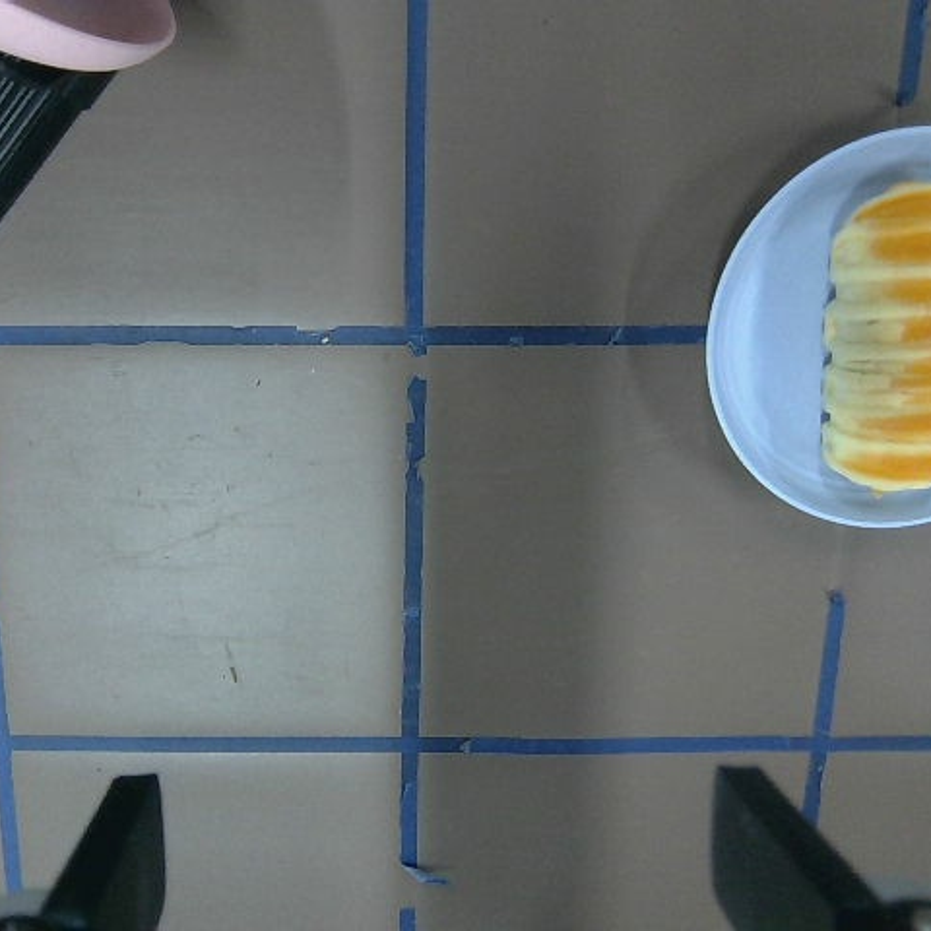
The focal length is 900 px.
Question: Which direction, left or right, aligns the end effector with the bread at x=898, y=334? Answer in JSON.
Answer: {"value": "right"}

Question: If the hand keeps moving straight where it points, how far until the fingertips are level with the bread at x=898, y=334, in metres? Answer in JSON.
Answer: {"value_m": 0.280}

